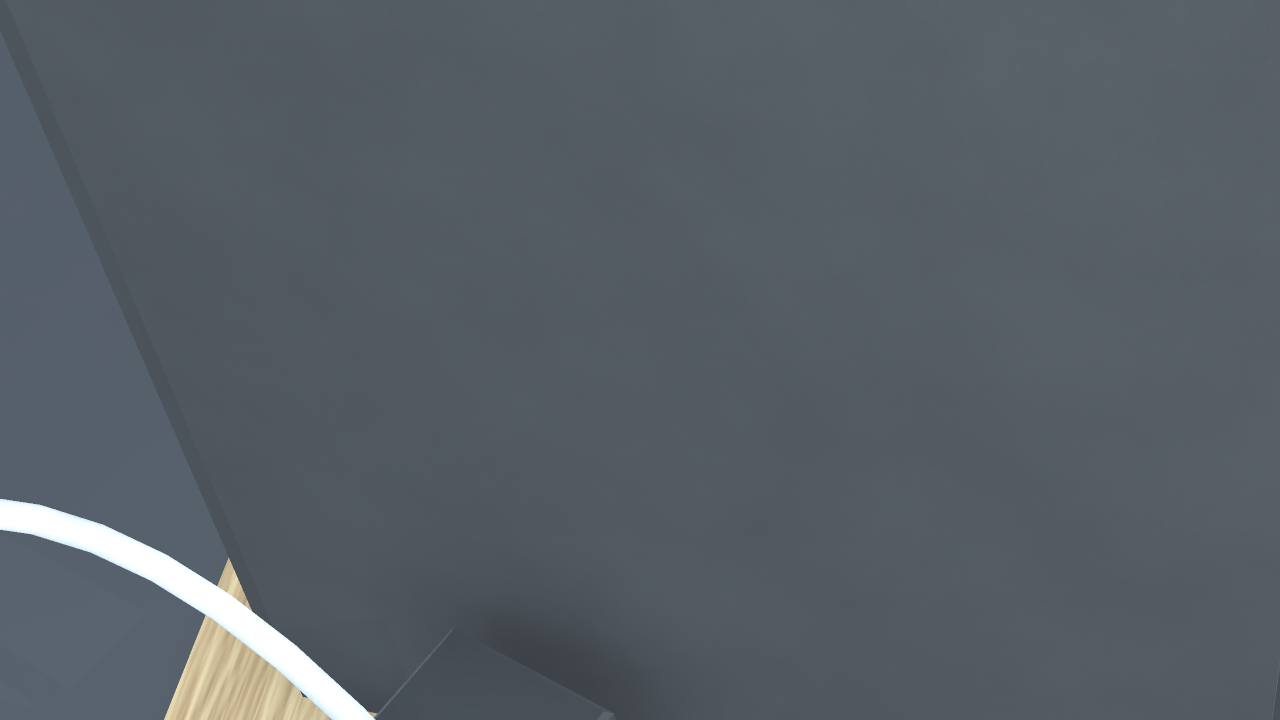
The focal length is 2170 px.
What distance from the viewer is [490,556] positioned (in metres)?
0.636

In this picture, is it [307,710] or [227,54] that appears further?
[307,710]

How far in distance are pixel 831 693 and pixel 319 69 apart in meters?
0.243

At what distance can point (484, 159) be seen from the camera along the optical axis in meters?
0.511

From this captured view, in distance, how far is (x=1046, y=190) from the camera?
46.0 centimetres

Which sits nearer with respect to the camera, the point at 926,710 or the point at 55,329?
the point at 926,710

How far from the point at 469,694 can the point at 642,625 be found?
0.179 ft

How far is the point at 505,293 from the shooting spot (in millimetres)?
545

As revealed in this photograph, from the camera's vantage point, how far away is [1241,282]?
1.512 ft

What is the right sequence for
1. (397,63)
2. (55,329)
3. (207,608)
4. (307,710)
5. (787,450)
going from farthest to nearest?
(55,329) → (307,710) → (207,608) → (787,450) → (397,63)

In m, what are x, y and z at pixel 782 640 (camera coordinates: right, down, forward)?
(0.041, 0.080, 0.618)

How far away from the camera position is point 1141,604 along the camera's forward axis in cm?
55.2

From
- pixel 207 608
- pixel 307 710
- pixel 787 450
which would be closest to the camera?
pixel 787 450

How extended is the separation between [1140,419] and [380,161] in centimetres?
19.0

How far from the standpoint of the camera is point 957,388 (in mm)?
515

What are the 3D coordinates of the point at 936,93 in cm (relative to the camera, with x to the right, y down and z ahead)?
(6.2, -5.5, 45.1)

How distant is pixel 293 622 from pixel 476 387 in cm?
16.3

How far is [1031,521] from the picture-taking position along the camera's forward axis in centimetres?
54.2

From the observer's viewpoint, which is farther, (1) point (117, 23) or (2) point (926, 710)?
(2) point (926, 710)

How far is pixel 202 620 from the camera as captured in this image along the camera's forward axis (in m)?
0.769

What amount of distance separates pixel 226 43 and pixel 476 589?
207 millimetres

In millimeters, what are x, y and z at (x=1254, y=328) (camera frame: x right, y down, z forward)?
(133, -7, 469)

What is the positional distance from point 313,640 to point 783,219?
0.285 metres
